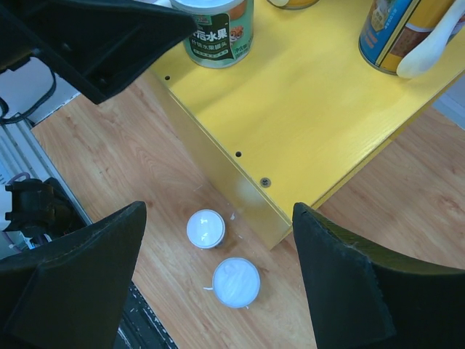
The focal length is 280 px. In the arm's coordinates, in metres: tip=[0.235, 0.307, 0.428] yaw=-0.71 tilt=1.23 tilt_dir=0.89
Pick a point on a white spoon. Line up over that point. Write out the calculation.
White spoon: pixel (425, 54)
Going straight down, the gripper lands at: (242, 256)
Offset right in the picture ≈ 0.145 m
Offset up in the picture ≈ 0.114 m
Picture right, in the arm's axes = (cos(yaw), sin(yaw)) = (cos(-0.71), sin(-0.71)) = (0.758, -0.652)
Picture up, in the arm's axes = (-sin(yaw), cos(yaw)) = (0.652, 0.758)
Move = offset right × picture right + offset up × picture up = 0.145 × (0.758, -0.652) + 0.114 × (0.652, 0.758) = (0.184, -0.008) m
Target = tip + move = (0.235, 0.307) + (0.184, -0.008) = (0.419, 0.299) m
Length of the move = √(0.184² + (-0.008)²) = 0.184 m
Lined up before moving (within 0.02 m)? 0.184 ≥ 0.02, so no
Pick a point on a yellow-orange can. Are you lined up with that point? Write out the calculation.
Yellow-orange can: pixel (397, 25)
Going straight down, the gripper lands at: (242, 256)
Offset right in the picture ≈ 0.128 m
Offset up in the picture ≈ 0.138 m
Picture right, in the arm's axes = (cos(yaw), sin(yaw)) = (cos(-0.71), sin(-0.71)) = (0.758, -0.652)
Picture up, in the arm's axes = (-sin(yaw), cos(yaw)) = (0.652, 0.758)
Move = offset right × picture right + offset up × picture up = 0.128 × (0.758, -0.652) + 0.138 × (0.652, 0.758) = (0.187, 0.021) m
Target = tip + move = (0.235, 0.307) + (0.187, 0.021) = (0.422, 0.328) m
Length of the move = √(0.187² + 0.021²) = 0.188 m
Lined up (within 0.02 m)? 0.188 ≥ 0.02, so no
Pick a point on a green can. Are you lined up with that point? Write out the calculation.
Green can: pixel (221, 41)
Going straight down, the gripper lands at: (242, 256)
Offset right in the picture ≈ -0.002 m
Offset up in the picture ≈ 0.145 m
Picture right, in the arm's axes = (cos(yaw), sin(yaw)) = (cos(-0.71), sin(-0.71)) = (0.758, -0.652)
Picture up, in the arm's axes = (-sin(yaw), cos(yaw)) = (0.652, 0.758)
Move = offset right × picture right + offset up × picture up = -0.002 × (0.758, -0.652) + 0.145 × (0.652, 0.758) = (0.093, 0.111) m
Target = tip + move = (0.235, 0.307) + (0.093, 0.111) = (0.328, 0.418) m
Length of the move = √(0.093² + 0.111²) = 0.145 m
Lined up (within 0.02 m)? 0.145 ≥ 0.02, so no
